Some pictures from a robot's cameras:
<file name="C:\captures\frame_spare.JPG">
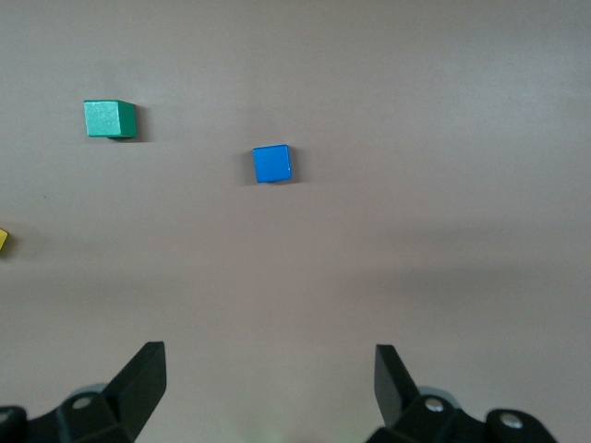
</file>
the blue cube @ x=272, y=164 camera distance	50.6 centimetres.
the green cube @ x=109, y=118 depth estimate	49.4 centimetres.
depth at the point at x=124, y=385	11.6 centimetres.
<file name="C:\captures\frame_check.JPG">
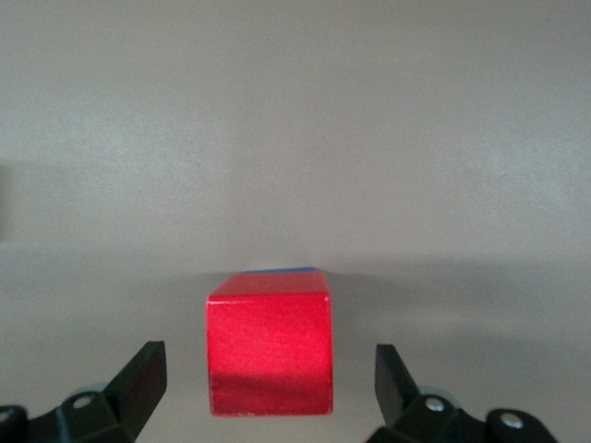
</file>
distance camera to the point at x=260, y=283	18.3 centimetres.
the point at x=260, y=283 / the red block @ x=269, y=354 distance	4.3 centimetres.
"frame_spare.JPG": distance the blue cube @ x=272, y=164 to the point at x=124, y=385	41.3 centimetres.
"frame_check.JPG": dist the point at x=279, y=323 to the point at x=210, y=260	10.2 centimetres.
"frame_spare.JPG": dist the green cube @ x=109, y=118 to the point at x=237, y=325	37.7 centimetres.
